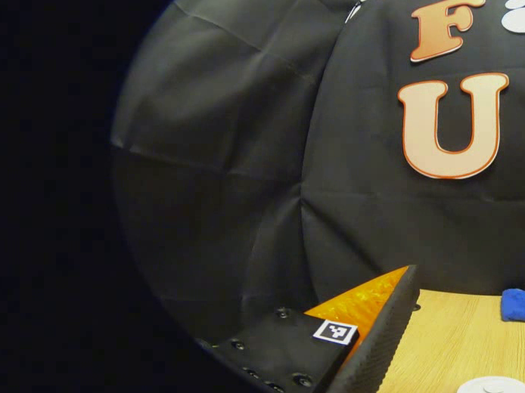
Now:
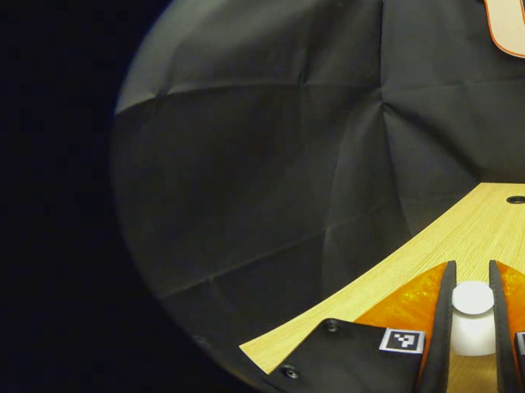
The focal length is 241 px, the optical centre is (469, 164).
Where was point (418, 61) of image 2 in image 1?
[336, 163]
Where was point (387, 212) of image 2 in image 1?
[299, 296]
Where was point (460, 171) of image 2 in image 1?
[366, 272]
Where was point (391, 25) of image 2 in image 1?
[320, 119]
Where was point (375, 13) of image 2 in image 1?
[308, 105]
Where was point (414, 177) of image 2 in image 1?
[324, 270]
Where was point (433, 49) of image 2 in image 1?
[350, 153]
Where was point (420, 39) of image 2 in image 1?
[341, 140]
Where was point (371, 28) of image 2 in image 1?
[301, 121]
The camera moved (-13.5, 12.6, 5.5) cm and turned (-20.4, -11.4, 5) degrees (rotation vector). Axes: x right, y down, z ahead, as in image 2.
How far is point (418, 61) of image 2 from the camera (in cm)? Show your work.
In image 1: (336, 163)
Lens distortion: too large to triangulate
Estimated depth: about 64.4 cm
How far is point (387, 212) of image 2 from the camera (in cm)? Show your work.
In image 1: (299, 296)
Lens distortion: too large to triangulate
Estimated depth: about 69.3 cm
